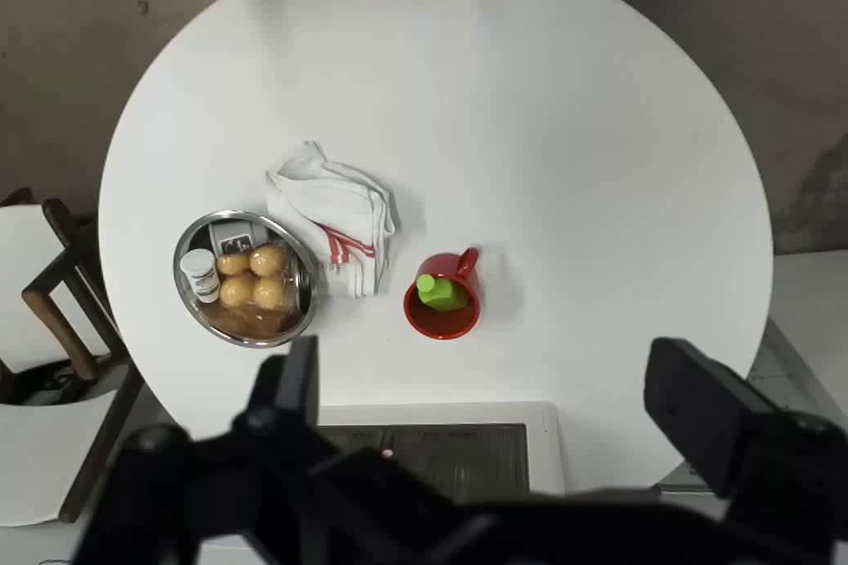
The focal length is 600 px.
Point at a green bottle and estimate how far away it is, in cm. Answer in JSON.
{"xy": [440, 293], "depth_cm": 73.3}
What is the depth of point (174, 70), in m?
0.76
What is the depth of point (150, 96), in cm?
77.8
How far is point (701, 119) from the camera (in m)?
0.66
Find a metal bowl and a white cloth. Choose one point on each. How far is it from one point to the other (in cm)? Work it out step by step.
Metal bowl: pixel (306, 279), depth ~ 77.6 cm
White cloth: pixel (328, 202), depth ~ 72.7 cm
Gap across the image ~ 9.8 cm
Depth gap = 77.6 - 72.7 = 4.9 cm
Total distance = sqrt(gap across the image**2 + depth gap**2) = sqrt(9.8**2 + 4.9**2) = 11.0 cm
